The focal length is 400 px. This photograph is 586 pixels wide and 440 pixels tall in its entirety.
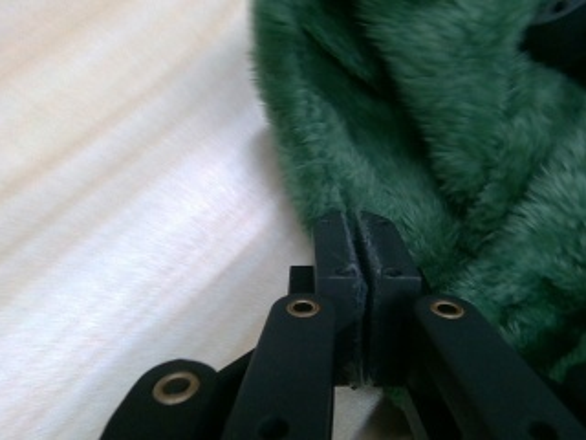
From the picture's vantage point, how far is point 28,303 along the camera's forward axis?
0.113m

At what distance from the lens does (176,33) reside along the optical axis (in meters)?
0.146

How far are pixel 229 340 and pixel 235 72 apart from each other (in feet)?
0.299

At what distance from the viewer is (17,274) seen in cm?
11.5

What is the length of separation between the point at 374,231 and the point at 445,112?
0.035 m

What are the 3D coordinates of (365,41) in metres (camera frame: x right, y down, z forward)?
(0.019, -0.046, 0.102)

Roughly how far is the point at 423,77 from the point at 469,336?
0.063m

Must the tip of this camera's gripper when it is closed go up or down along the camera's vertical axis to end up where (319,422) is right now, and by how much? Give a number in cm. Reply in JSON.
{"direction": "down", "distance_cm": 1.7}

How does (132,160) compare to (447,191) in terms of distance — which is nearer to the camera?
(447,191)

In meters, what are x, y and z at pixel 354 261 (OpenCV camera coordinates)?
(0.013, 0.008, 0.081)

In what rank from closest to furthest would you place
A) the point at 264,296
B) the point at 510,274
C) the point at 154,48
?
the point at 510,274
the point at 264,296
the point at 154,48

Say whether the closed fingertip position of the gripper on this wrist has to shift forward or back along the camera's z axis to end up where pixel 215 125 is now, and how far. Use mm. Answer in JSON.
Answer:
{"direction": "forward", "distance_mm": 22}

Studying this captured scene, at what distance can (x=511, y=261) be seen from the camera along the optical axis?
89mm

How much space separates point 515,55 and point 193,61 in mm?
103

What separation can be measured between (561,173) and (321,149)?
57mm

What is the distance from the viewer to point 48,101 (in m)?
0.133

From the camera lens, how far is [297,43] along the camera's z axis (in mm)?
99

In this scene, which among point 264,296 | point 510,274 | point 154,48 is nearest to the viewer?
point 510,274

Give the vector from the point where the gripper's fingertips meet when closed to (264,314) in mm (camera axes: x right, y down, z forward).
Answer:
(-24, 20, 3)

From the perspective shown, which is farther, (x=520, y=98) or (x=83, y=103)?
(x=83, y=103)

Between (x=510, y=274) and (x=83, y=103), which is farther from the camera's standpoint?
(x=83, y=103)

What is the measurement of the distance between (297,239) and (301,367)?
0.068m

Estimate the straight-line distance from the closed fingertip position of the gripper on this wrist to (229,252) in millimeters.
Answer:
36

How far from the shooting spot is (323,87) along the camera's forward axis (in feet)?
0.343

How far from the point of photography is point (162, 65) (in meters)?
0.141

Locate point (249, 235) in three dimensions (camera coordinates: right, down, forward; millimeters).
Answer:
(-13, 5, 123)

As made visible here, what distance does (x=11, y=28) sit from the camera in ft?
0.463
